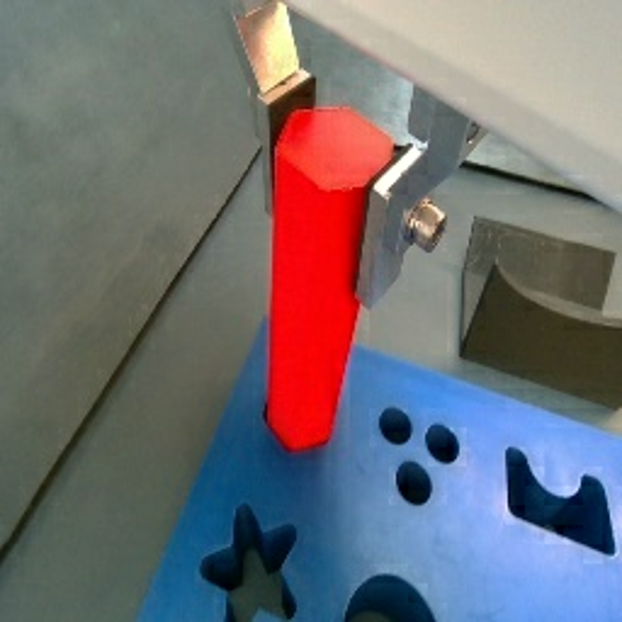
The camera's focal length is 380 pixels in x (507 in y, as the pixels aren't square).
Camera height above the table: 9.4 inches
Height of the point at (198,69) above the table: 3.2 inches
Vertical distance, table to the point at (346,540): 2.0 inches
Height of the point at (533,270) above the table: 0.6 inches
